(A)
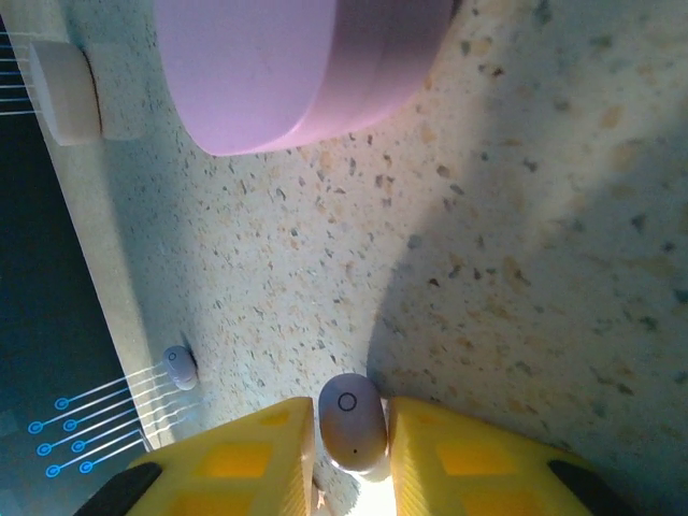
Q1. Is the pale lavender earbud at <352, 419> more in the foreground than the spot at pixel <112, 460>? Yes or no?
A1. yes

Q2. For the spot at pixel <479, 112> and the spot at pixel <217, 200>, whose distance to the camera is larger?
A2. the spot at pixel <217, 200>

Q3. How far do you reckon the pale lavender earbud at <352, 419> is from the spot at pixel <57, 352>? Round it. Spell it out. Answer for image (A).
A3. seventy-one centimetres

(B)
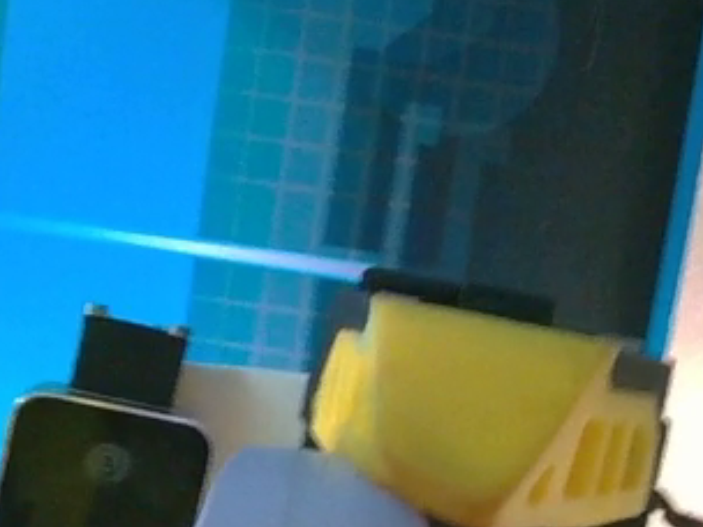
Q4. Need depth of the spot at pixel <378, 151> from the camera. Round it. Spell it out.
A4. eighty centimetres

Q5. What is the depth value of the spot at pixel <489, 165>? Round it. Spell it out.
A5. eighty-one centimetres

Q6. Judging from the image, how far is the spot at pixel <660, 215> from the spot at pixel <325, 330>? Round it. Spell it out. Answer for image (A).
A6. eight centimetres

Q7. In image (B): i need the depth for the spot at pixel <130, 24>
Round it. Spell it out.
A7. seventy-nine centimetres

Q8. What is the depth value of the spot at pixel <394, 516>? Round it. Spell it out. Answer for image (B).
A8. nine centimetres

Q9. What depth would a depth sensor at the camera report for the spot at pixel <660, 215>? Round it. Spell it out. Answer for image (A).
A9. five centimetres

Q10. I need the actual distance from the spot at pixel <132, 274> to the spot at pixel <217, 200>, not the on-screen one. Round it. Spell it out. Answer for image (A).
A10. twenty-one centimetres

